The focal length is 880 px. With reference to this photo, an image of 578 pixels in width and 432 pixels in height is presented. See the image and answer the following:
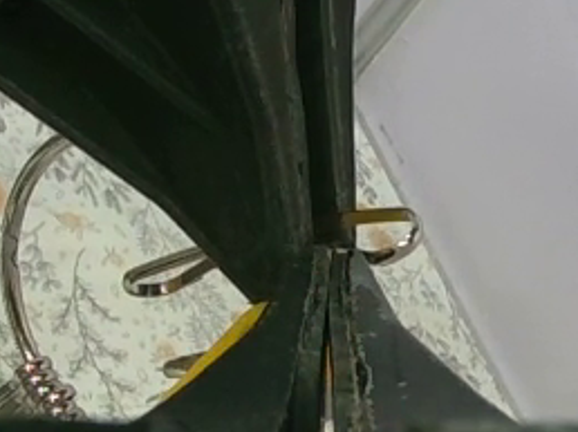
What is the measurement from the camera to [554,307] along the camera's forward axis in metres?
0.819

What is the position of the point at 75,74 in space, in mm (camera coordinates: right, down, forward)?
(-38, -25, 158)

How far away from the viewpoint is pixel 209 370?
0.095 metres

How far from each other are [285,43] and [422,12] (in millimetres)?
897

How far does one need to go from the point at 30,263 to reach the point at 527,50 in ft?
1.775

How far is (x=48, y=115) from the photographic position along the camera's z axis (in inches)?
6.12

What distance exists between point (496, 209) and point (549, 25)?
19.2 cm

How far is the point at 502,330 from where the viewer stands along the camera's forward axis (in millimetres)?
860

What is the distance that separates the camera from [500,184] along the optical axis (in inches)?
34.71

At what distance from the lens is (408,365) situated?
9.5cm

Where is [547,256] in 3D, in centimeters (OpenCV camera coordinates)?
(24.7, 3.8, 83.0)

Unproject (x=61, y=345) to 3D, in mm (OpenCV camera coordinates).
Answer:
(-140, 79, 555)

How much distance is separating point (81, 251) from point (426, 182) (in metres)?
0.456

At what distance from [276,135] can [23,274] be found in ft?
1.535

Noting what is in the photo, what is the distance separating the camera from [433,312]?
2.733ft

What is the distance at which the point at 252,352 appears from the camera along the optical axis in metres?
0.099

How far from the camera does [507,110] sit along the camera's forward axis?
2.908 feet

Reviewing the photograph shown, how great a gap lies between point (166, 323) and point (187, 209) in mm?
469
